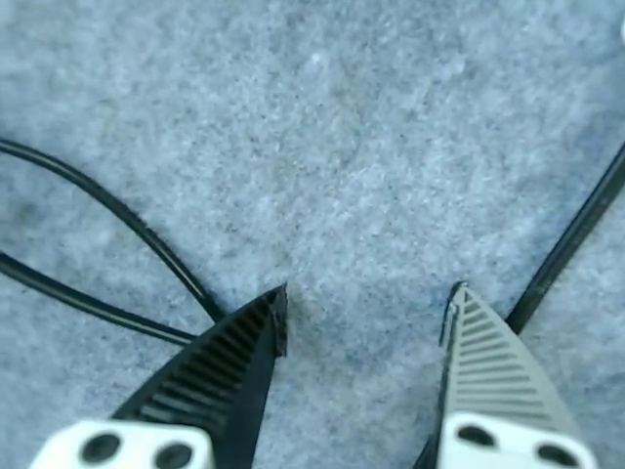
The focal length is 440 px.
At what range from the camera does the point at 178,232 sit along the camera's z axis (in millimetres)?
120

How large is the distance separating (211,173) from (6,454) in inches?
5.44

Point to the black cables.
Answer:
(150, 240)

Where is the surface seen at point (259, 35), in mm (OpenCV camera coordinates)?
(-12, -44, 99)

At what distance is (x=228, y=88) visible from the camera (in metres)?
0.104

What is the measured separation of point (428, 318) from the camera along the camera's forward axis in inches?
4.86

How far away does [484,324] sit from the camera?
10.4 centimetres

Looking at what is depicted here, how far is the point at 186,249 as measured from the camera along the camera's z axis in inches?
4.80

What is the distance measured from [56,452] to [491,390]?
0.078 m

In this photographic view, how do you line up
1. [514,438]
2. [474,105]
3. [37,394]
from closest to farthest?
[514,438] → [474,105] → [37,394]

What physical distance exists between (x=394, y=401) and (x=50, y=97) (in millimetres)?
126

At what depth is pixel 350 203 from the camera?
0.112 metres

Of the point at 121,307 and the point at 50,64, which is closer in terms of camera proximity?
the point at 50,64

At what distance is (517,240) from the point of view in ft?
0.367

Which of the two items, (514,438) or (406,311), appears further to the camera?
(406,311)

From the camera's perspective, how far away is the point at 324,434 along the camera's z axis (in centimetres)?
14.5

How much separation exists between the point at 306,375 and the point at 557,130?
0.312 feet

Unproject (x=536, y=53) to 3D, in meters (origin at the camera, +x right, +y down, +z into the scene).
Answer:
(0.048, -0.039, 0.095)
